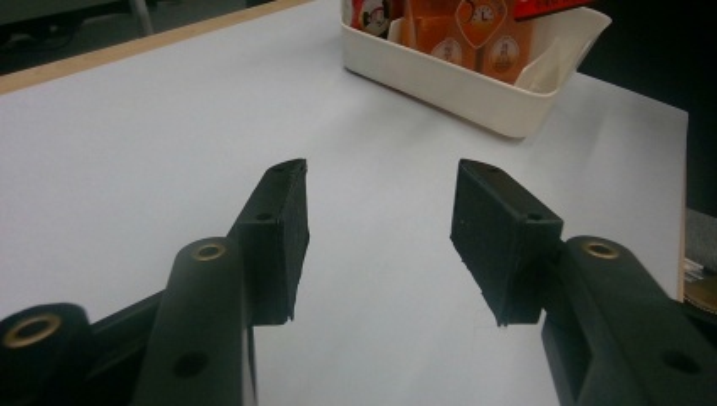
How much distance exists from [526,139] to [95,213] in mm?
356

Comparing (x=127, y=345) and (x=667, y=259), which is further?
(x=667, y=259)

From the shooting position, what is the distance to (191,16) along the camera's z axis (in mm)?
2025

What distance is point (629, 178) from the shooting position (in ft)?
1.073

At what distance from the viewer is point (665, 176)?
337mm

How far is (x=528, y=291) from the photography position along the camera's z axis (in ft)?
0.274

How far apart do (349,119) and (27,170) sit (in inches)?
9.57

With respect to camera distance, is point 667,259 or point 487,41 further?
point 487,41

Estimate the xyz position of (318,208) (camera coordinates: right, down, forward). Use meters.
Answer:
(-0.028, 0.004, 0.257)

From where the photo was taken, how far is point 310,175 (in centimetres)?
28.2

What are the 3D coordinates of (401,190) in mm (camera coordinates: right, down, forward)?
(33, -10, 281)

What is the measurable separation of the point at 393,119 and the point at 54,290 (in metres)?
0.279

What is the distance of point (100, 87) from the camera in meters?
0.331

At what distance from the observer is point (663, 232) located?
0.283 metres

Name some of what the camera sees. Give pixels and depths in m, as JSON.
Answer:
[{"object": "bin", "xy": [457, 87], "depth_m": 0.333}]

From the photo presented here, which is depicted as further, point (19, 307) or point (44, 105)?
point (44, 105)

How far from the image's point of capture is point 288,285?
3.33 inches

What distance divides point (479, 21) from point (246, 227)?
1.139 ft
